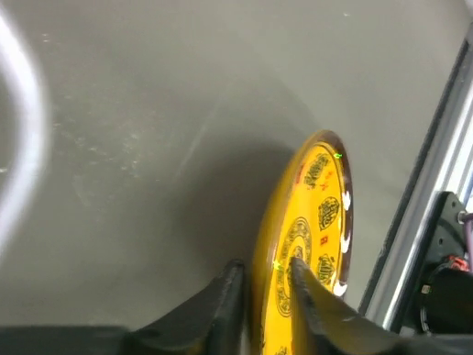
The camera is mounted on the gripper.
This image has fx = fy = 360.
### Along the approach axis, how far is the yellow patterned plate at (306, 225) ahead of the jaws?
4.1 cm or so.

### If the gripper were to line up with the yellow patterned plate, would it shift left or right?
It's right for the yellow patterned plate.

